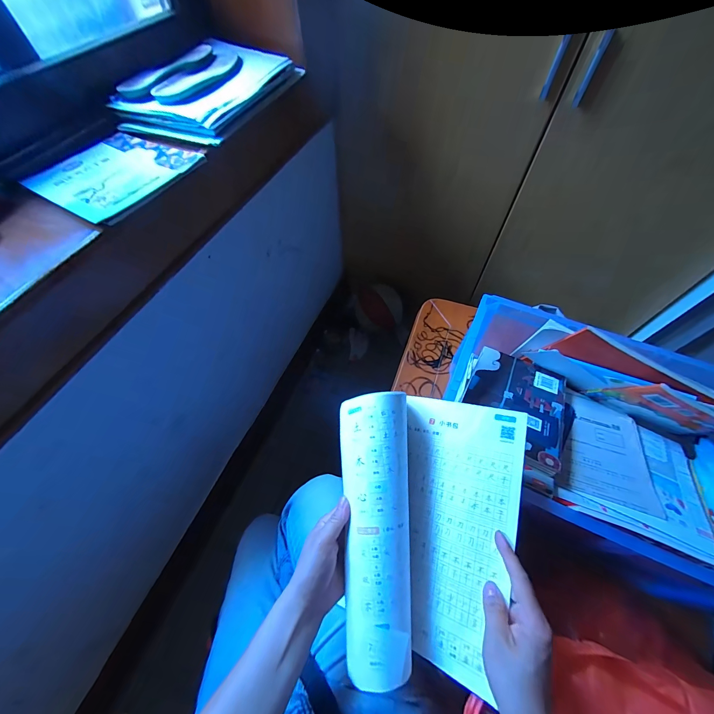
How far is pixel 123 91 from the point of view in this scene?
0.53 meters

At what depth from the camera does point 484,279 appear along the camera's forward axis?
3.408 ft

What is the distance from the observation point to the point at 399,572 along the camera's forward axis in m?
0.34

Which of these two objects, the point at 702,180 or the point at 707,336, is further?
the point at 707,336

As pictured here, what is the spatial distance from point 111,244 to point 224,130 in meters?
0.27

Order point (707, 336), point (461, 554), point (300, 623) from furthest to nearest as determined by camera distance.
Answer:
point (707, 336) → point (461, 554) → point (300, 623)

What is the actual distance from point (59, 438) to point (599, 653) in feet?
2.46

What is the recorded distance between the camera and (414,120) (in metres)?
0.77

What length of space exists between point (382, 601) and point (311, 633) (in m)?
0.08

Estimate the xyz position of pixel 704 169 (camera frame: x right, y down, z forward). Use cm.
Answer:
(67.1, -36.3, 59.5)

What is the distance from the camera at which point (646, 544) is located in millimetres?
369

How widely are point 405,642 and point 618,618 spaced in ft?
1.05

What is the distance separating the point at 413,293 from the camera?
1.09 m

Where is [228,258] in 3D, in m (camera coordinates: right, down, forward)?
(-0.272, -0.207, 0.648)

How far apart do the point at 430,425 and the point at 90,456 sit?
0.54m

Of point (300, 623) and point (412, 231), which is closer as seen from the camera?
point (300, 623)

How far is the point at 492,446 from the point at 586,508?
173 millimetres

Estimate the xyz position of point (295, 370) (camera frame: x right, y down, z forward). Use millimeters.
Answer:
(-237, 51, 1181)

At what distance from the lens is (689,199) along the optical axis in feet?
2.08

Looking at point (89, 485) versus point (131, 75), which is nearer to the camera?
point (89, 485)

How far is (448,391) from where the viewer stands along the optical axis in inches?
18.98

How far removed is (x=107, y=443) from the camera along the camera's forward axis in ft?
1.68

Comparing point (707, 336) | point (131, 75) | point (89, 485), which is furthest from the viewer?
point (707, 336)
